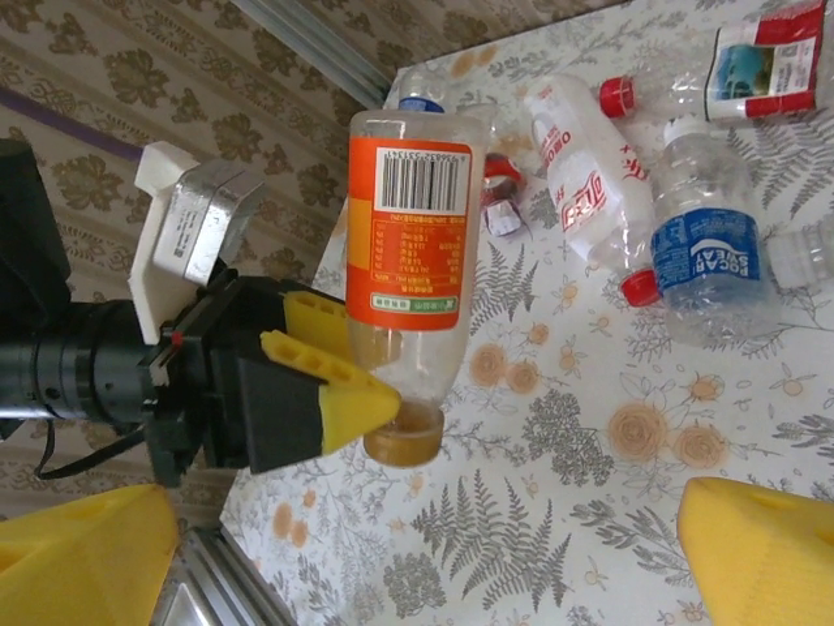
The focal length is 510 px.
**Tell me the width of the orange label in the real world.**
1.9 inches

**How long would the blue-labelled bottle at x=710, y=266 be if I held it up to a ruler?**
6.3 inches

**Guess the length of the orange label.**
2.9 inches

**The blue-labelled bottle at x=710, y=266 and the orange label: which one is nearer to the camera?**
the orange label

